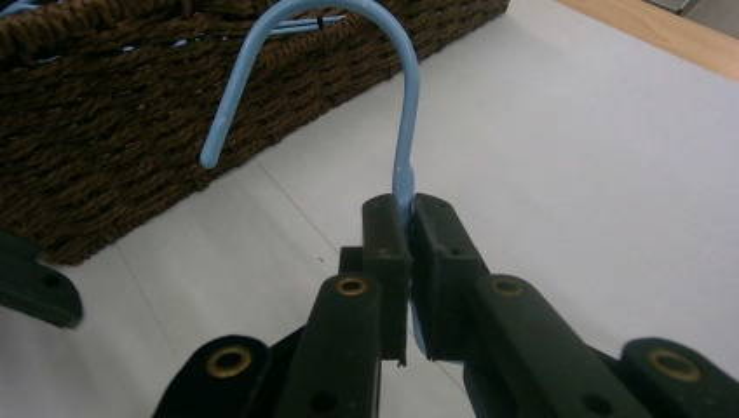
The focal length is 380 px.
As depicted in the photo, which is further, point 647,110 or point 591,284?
point 647,110

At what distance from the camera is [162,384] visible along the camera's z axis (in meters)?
0.172

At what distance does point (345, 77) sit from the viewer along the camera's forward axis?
0.819ft

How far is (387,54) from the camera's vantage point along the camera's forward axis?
259mm

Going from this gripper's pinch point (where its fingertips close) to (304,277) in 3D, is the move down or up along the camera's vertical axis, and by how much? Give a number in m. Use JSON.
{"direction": "down", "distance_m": 0.030}

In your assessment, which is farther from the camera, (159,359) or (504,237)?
(504,237)

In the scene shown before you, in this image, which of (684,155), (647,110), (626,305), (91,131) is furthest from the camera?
(647,110)

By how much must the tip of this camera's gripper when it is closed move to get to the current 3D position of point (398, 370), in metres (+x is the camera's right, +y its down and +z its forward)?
(0.005, 0.068, 0.061)

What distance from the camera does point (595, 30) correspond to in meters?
0.306

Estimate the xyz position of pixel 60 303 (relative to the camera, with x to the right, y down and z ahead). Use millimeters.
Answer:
(-123, 38, 150)

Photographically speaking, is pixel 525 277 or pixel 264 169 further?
pixel 264 169

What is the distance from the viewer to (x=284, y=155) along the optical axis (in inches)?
9.50

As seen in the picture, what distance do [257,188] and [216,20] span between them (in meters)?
0.095

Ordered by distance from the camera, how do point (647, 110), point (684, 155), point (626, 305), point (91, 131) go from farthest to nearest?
1. point (647, 110)
2. point (684, 155)
3. point (626, 305)
4. point (91, 131)

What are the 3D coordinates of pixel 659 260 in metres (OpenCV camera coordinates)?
(0.154, 0.028, 0.199)

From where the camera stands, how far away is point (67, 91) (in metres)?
0.147

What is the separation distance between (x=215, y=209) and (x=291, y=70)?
0.304 ft

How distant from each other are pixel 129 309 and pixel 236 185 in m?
0.086

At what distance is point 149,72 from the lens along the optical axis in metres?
0.162

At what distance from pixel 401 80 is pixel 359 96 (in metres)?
0.037

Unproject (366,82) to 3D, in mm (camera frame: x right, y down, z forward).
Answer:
(-1, -88, 264)

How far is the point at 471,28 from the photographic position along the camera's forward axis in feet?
0.985

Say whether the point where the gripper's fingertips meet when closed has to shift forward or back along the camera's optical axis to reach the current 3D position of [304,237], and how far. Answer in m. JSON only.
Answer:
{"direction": "forward", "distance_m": 0.098}

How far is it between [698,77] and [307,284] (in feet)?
1.022

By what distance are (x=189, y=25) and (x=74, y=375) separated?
0.546 ft

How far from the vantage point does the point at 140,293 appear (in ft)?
0.638

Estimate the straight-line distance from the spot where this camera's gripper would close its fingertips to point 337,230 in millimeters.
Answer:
104
